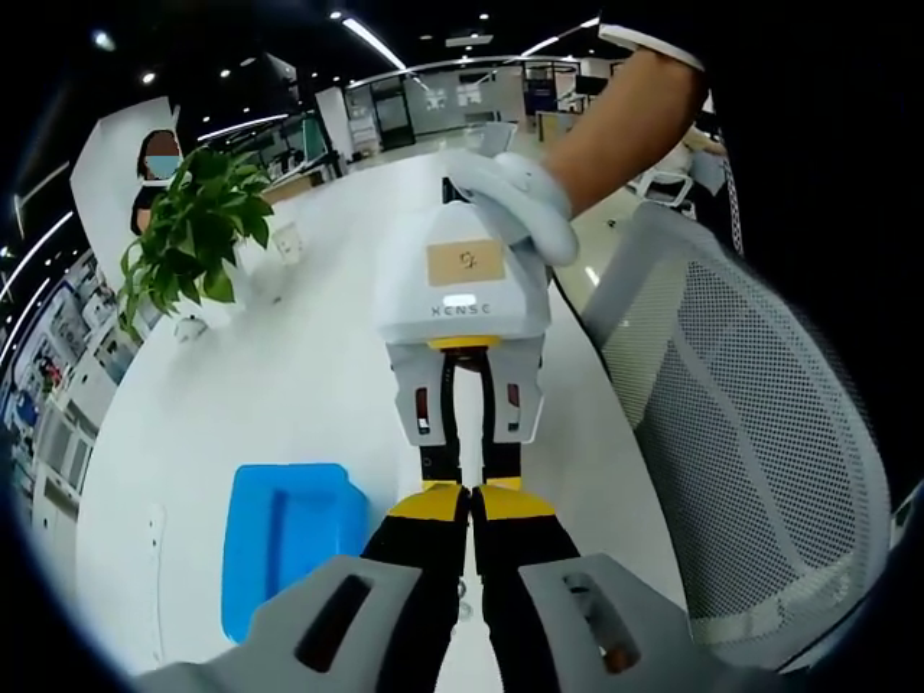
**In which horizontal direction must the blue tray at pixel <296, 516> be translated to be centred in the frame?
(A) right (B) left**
A

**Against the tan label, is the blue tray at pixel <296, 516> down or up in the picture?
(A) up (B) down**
B

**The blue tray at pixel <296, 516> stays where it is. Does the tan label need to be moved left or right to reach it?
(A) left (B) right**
A

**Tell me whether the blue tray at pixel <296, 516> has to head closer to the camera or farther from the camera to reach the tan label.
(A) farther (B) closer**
B

